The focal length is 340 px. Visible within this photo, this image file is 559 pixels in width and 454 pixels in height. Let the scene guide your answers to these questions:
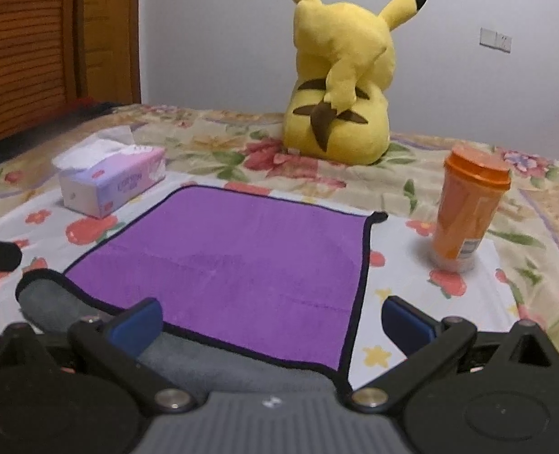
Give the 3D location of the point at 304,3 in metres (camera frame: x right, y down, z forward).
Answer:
(0.054, -0.462, 0.584)

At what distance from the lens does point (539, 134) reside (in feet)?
4.34

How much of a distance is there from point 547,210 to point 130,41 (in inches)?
83.38

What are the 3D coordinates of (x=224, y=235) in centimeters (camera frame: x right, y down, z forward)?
(-6.6, 1.1, 39.6)

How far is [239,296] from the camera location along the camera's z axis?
0.31 meters

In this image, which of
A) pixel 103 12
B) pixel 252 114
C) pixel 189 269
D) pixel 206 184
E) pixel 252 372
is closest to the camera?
pixel 252 372

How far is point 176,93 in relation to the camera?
6.042 feet

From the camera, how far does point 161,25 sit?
5.381ft

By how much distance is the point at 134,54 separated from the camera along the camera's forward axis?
169.7 centimetres

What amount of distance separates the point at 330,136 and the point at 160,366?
550mm

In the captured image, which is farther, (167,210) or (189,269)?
(167,210)

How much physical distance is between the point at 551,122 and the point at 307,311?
181.4 centimetres

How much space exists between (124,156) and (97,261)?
0.648 feet

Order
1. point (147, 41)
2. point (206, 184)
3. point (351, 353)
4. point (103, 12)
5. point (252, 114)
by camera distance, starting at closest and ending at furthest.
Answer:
point (351, 353)
point (206, 184)
point (252, 114)
point (103, 12)
point (147, 41)

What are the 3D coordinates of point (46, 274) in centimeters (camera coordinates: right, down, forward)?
(-22.0, 4.6, 26.0)

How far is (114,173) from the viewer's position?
420mm

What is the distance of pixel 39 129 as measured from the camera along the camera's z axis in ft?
2.27

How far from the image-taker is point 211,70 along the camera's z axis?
1715 mm

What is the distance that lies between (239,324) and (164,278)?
9.5cm

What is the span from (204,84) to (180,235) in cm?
163.5

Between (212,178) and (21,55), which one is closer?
(212,178)

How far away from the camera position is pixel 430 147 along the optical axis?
32.39 inches
